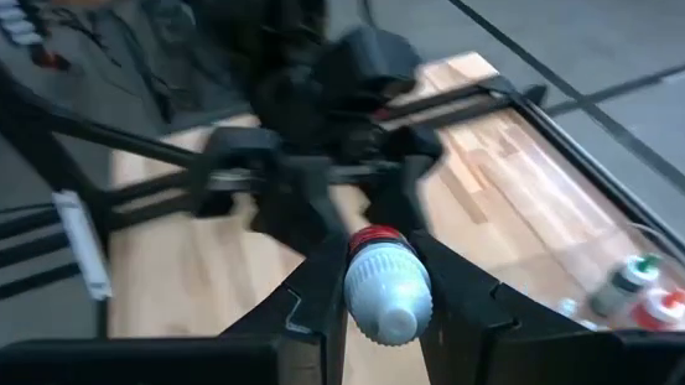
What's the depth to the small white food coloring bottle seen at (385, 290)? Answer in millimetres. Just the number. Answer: 72
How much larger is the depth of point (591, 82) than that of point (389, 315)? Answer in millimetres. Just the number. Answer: 2042
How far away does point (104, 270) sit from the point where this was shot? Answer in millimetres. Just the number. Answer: 565
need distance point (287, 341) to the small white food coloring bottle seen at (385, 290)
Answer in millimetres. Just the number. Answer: 36
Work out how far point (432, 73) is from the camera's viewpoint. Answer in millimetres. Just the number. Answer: 822
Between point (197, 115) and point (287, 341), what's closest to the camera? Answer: point (287, 341)
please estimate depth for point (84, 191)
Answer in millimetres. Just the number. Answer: 554
